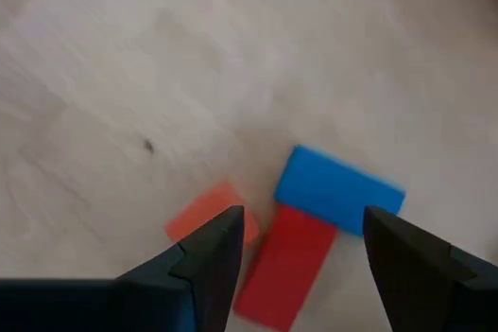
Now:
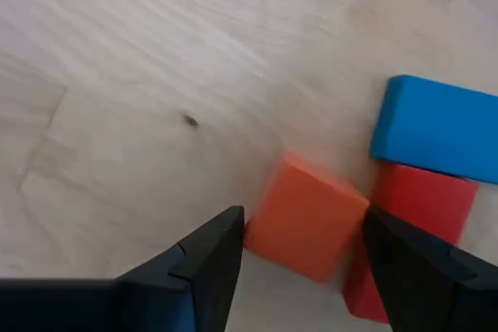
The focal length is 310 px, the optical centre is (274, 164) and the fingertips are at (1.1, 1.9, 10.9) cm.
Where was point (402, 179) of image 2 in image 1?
[287, 216]
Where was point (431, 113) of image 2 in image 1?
[313, 175]
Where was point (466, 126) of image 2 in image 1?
[334, 188]
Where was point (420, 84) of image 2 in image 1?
[308, 154]
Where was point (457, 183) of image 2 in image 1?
[324, 226]
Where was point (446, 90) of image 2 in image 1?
[325, 162]
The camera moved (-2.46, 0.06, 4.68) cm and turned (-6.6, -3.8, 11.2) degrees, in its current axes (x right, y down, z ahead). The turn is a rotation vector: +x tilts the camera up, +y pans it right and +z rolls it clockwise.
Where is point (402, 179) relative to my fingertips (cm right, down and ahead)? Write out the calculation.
Same point in image 1: (287, 216)
Lens distortion: small
Corrected for the turn = (287, 216) rotated by (6.6, 3.8, -11.2) degrees = (314, 175)
Parallax in x = 314 − 402 = -88 px
Pixels from centre = 314 − 274 = 40 px
Depth = (focal length × move right − pixels from centre × move ahead) / parallax = (310 × (-2.46) − 40 × 4.68) / (-88) = (-762.6 − 187.2) / (-88) = -949.8 / (-88) = 10.8 cm
Right of the camera = (x − centre x) × depth / focal length = (402 − 274) × 10.8 / 310 = 4.5 cm
Down from the camera = (y − centre y) × depth / focal length = (179 − 164) × 10.8 / 310 = 0.5 cm
From the fingertips = (right, down, depth) − fingertips = (4.5, 0.5, 10.8) − (1.1, 1.9, 10.9) = (3.4, -1.4, -0.1) cm
Would closing now pinch that exact spot? maybe
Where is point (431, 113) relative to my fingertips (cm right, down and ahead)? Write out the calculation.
Same point in image 1: (313, 175)
Lens distortion: small
Corrected for the turn = (313, 175) rotated by (6.6, 3.8, -11.2) degrees = (332, 129)
Parallax in x = 332 − 431 = -99 px
Pixels from centre = 332 − 274 = 58 px
Depth = (focal length × move right − pixels from centre × move ahead) / parallax = (310 × (-2.46) − 58 × 4.68) / (-99) = (-762.6 − 271.44) / (-99) = -1034.04 / (-99) = 10.4 cm
Right of the camera = (x − centre x) × depth / focal length = (431 − 274) × 10.4 / 310 = 5.3 cm
Down from the camera = (y − centre y) × depth / focal length = (113 − 164) × 10.4 / 310 = -1.7 cm
From the fingertips = (right, down, depth) − fingertips = (5.3, -1.7, 10.4) − (1.1, 1.9, 10.9) = (4.2, -3.6, -0.5) cm
Would closing now pinch that exact spot? no
